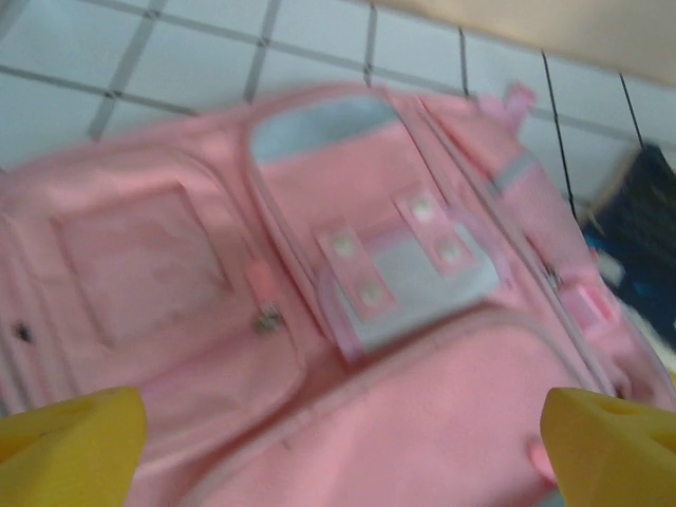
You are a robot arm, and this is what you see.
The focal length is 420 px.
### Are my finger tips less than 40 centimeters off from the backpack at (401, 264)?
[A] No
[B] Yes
B

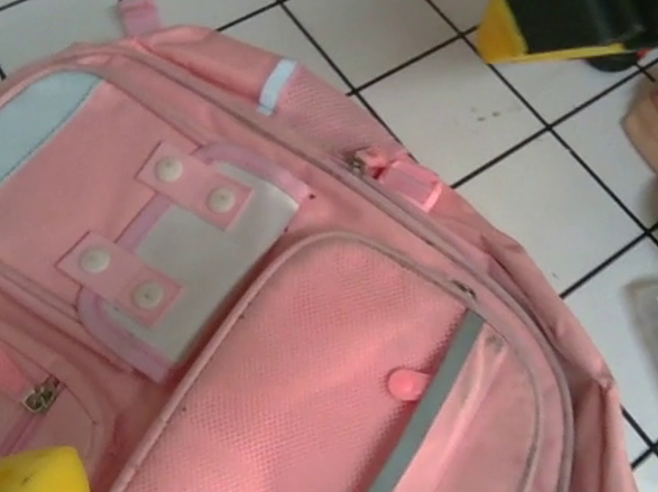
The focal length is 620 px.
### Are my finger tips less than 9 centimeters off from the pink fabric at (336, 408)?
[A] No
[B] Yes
A

